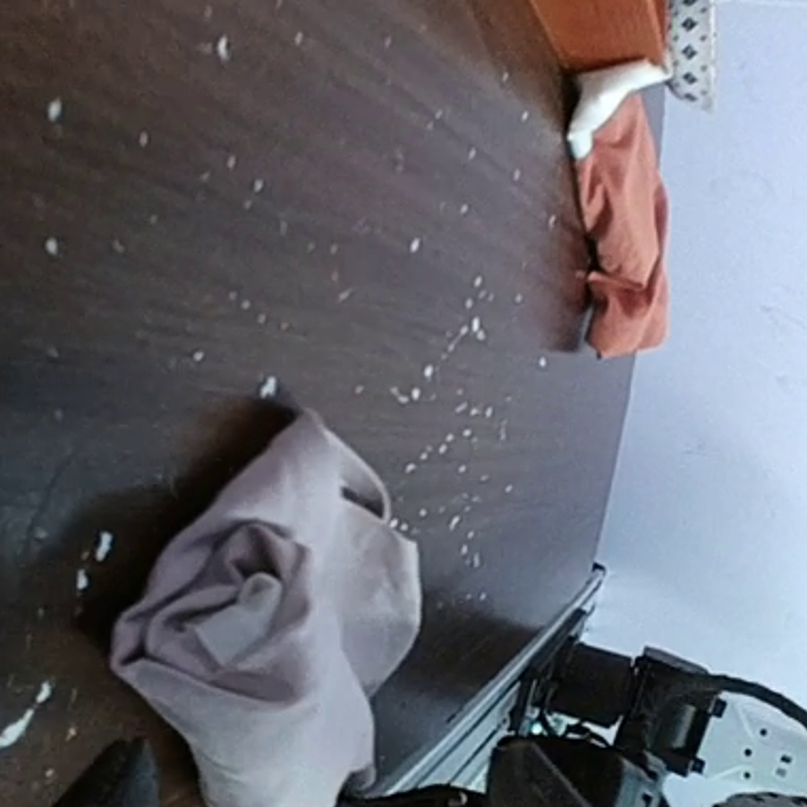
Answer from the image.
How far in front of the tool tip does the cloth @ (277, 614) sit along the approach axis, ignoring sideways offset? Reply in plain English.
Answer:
Along the gripper's pointing direction, the cloth @ (277, 614) lies ahead of the fingertips by 35 millimetres.
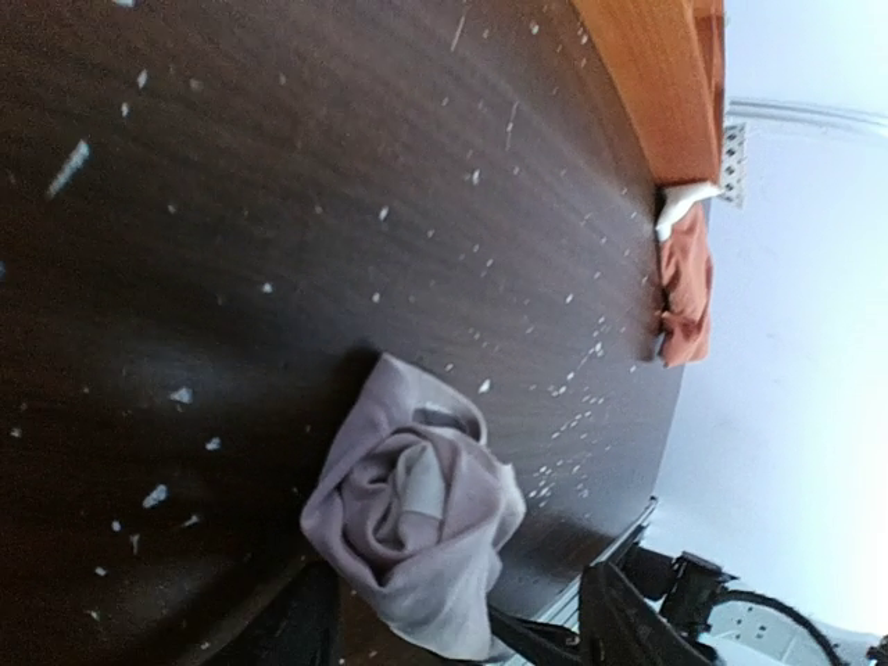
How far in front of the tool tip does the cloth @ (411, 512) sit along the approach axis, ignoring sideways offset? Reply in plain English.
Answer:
Along the gripper's pointing direction, the cloth @ (411, 512) lies ahead of the fingertips by 9 millimetres.
